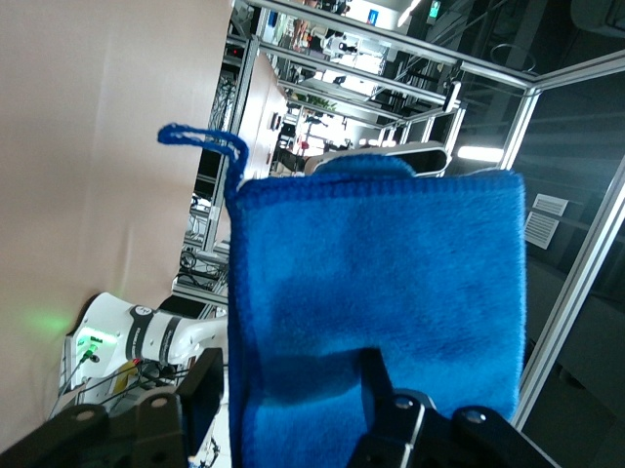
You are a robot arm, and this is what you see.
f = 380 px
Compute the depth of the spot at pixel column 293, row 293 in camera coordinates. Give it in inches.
5.7 in

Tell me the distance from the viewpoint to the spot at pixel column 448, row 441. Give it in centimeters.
10.4 cm

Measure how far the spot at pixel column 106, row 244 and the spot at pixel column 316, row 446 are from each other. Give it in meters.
0.860 m

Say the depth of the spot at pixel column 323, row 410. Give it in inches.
5.9 in

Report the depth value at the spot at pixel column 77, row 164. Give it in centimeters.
67.0 cm

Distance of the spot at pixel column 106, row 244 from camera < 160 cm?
yep

